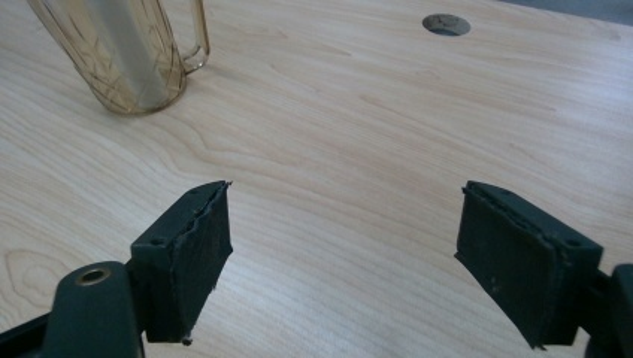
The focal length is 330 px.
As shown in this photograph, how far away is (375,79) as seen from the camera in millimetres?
282

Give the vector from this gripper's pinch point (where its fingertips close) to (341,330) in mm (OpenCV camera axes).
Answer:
(3, 67, 43)

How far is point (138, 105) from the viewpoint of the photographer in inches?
9.89

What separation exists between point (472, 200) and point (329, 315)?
0.330ft

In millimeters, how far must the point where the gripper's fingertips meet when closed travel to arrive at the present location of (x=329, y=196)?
93

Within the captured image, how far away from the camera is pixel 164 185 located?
0.698 feet

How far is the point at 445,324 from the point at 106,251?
18.6cm

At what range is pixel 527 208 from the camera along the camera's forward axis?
0.078 metres

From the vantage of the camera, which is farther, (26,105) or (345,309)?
(26,105)

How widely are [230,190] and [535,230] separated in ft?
0.568

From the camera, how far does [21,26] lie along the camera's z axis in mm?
353

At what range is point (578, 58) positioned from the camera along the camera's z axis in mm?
298

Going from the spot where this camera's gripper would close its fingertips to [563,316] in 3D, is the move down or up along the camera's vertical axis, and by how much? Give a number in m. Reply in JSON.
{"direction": "down", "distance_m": 0.022}

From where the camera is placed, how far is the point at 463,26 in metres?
0.340

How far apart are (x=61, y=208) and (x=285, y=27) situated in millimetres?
261

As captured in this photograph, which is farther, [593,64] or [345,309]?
[593,64]

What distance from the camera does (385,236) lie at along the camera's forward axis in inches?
7.37

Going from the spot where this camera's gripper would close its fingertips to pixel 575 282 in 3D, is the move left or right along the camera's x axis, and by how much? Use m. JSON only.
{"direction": "right", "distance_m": 0.043}

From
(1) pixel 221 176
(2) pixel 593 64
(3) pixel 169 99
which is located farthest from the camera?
(2) pixel 593 64

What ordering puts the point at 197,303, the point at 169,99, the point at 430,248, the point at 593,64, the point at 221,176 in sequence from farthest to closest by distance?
the point at 593,64 > the point at 169,99 > the point at 221,176 > the point at 430,248 > the point at 197,303

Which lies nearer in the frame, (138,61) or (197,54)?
(138,61)

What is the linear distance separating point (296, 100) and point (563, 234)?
224mm

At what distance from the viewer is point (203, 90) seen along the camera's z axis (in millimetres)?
277

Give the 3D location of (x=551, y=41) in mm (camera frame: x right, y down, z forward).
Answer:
(233, -136, 318)

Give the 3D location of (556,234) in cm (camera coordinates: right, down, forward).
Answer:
(4.9, 1.2, 6.6)

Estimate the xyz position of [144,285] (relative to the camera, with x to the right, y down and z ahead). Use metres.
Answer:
(-0.034, 0.021, 0.064)

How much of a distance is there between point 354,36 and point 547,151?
8.01 inches
